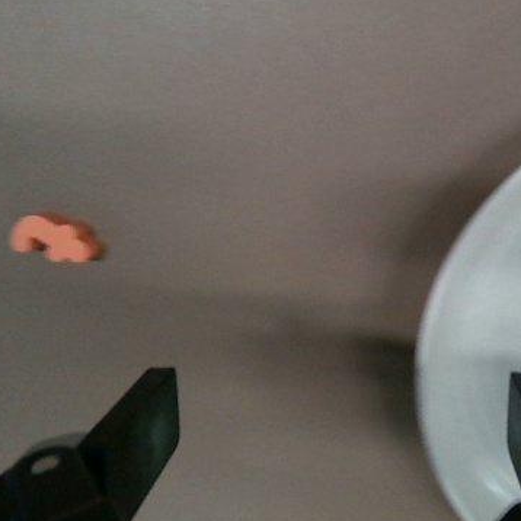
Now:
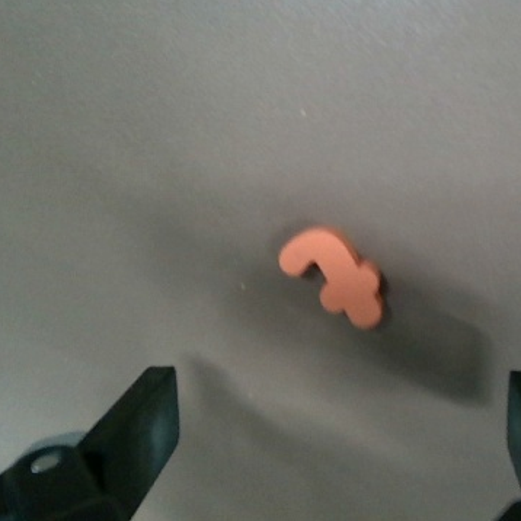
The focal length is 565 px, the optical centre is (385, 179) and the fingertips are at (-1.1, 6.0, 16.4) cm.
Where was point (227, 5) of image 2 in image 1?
out of view
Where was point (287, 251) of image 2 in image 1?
[12, 238]
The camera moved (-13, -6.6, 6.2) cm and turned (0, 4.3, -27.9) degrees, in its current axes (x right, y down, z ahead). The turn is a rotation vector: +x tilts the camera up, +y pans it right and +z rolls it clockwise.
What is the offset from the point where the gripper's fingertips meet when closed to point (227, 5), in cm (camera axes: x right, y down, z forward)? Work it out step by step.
Same point in image 1: out of view, so can't triangulate
Depth by eye ≈ 14.9 cm
Right of the camera = (x − centre x) × depth / focal length = (227 − 385) × 14.9 / 565 = -4.2 cm
Down from the camera = (y − centre y) × depth / focal length = (5 − 179) × 14.9 / 565 = -4.6 cm
From the fingertips = (right, down, depth) − fingertips = (-4.2, -4.6, 14.9) − (-1.1, 6.0, 16.4) = (-3.1, -10.6, -1.5) cm
Between the fingers? no
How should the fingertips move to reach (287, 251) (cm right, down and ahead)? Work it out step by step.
Same point in image 1: (12, 238)
Lens distortion: small
With the camera's turn undone = (12, 238) rotated by (0, -4.3, 27.9) degrees = (-34, 39)
Shift in x = -34 − 287 = -321 px
Pixels from centre = -34 − 385 = -419 px
Depth = (focal length × move right − pixels from centre × move ahead) / shift = (565 × (-13) − (-419) × 6.2) / (-321) = (-7345 − (-2597.8)) / (-321) = -4747.2 / (-321) = 14.8 cm
Right of the camera = (x − centre x) × depth / focal length = (287 − 385) × 14.8 / 565 = -2.6 cm
Down from the camera = (y − centre y) × depth / focal length = (251 − 179) × 14.8 / 565 = 1.9 cm
From the fingertips = (right, down, depth) − fingertips = (-2.6, 1.9, 14.8) − (-1.1, 6.0, 16.4) = (-1.5, -4.1, -1.6) cm
Between the fingers? no
